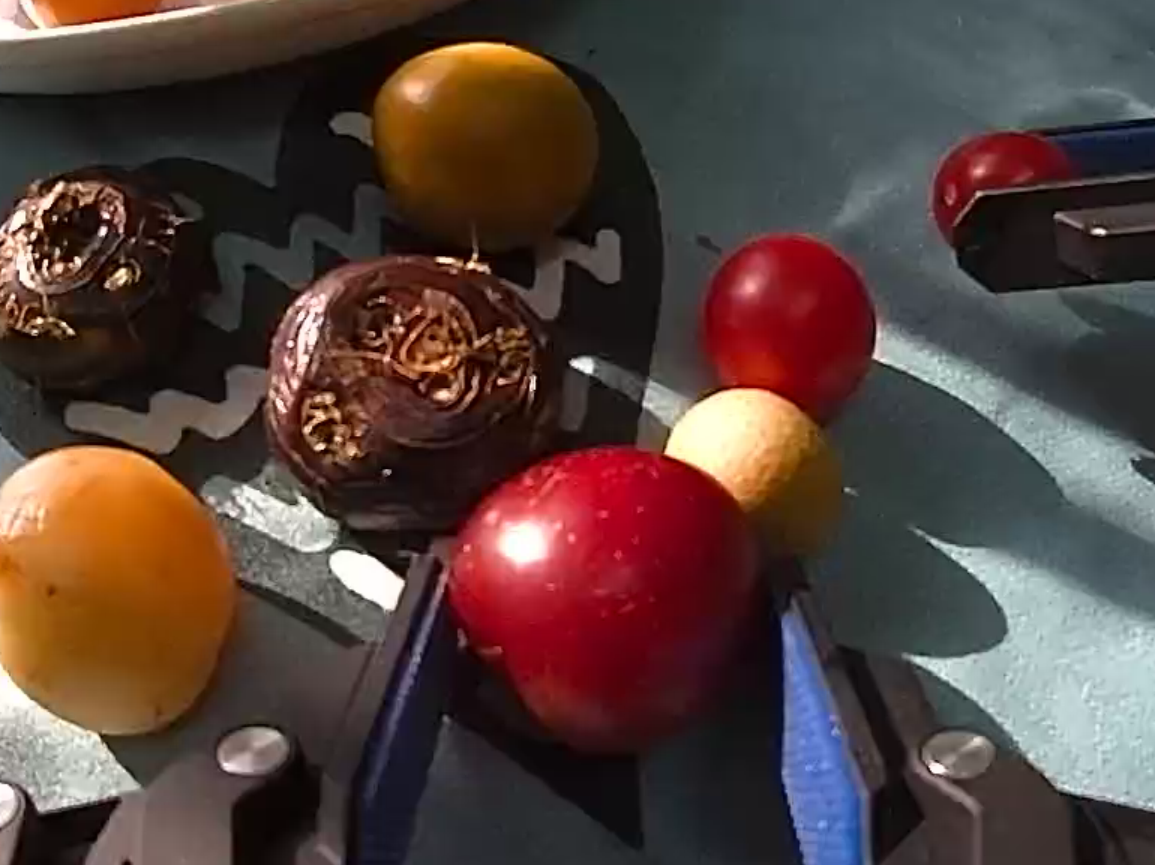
Prompt: If you removed whichever of the yellow-green fruit at (483, 137) or the red tomato at (792, 321) is further right in the image, which would remain?
Response: The yellow-green fruit.

Prompt: If someone said the yellow-green fruit at (483, 137) is to the right of the small tan fruit at (761, 463) in this photo, would they be wrong?
Response: Yes.

Prompt: If a grayscale depth render shows close things white and distant things black, which would be blacker, the large red fruit at (602, 592) or the yellow-green fruit at (483, 137)?
Response: The yellow-green fruit.

Prompt: In a camera frame with z pointing forward, is the z-offset from the yellow-green fruit at (483, 137) to the large red fruit at (602, 592) positive or negative?
Response: Negative.

Prompt: Which side of the red tomato at (792, 321) would you tap to send it away from the middle of the picture, left or right?
Response: Left.

